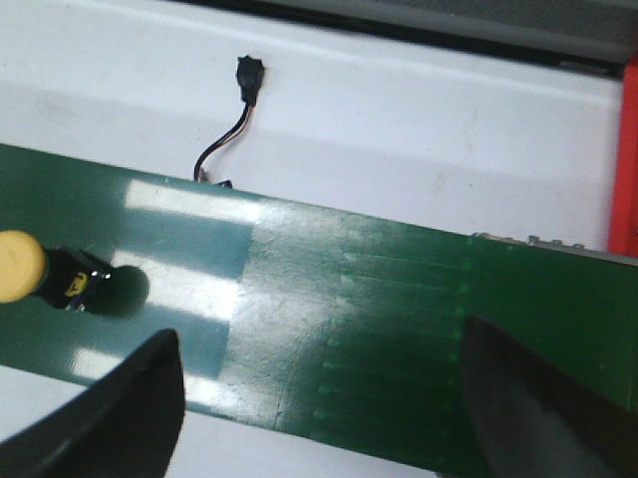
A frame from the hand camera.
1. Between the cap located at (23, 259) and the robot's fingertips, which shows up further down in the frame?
In the frame, the robot's fingertips appear further down.
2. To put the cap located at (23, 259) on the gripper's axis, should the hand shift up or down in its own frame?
Go down.
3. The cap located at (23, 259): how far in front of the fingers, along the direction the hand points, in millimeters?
Still 117 millimeters.
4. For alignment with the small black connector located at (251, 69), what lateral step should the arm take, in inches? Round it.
2 inches left, more or less.
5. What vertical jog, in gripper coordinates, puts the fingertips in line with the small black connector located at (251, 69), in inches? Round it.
Go 2 inches up.
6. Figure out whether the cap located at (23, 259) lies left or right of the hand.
Left, no doubt.
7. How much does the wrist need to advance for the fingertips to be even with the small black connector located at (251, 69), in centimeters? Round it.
Around 32 centimeters forward.
